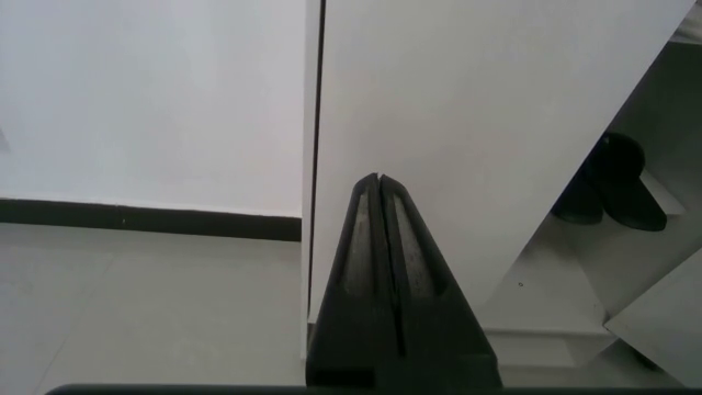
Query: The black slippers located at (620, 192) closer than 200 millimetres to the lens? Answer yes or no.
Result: no
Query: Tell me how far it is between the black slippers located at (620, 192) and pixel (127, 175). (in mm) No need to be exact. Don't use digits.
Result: seven hundred seventy-two millimetres
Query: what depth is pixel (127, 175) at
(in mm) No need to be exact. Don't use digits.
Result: six hundred fifty-six millimetres
